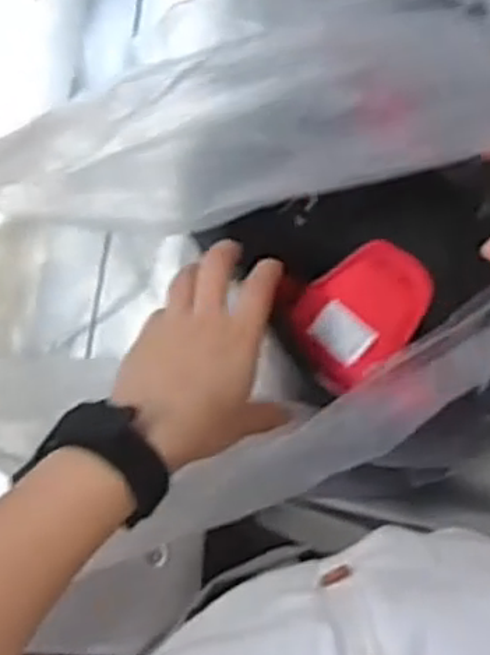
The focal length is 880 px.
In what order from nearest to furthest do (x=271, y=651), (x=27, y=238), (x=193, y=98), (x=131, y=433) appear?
(x=271, y=651) → (x=131, y=433) → (x=193, y=98) → (x=27, y=238)

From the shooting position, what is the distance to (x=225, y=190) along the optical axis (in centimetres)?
54.5

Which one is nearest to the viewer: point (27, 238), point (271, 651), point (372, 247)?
point (271, 651)

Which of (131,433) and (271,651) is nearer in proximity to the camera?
(271,651)

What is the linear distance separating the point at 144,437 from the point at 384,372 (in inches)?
5.83

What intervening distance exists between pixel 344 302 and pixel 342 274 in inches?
0.69

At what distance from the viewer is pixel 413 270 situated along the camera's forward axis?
0.54 m

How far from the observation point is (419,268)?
535 millimetres

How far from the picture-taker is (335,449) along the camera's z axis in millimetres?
492

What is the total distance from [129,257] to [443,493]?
0.948 ft

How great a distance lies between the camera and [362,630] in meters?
0.28

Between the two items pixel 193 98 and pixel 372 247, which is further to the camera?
pixel 372 247

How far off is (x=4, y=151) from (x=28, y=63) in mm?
260

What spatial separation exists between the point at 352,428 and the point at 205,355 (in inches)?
3.66

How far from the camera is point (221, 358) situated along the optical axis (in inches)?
18.56

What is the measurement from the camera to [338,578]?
32.8 centimetres

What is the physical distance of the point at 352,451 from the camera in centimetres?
49.5

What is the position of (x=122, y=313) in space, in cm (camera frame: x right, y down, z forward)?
(-8.9, -1.0, 63.7)

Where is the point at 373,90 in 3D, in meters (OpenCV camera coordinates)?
(0.066, -0.122, 0.452)

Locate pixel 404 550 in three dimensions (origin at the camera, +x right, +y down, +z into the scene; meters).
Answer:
(0.061, 0.086, 0.336)

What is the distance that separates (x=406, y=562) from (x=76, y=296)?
0.38 metres

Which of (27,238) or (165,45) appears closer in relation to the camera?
(165,45)

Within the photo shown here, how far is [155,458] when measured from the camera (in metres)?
0.42
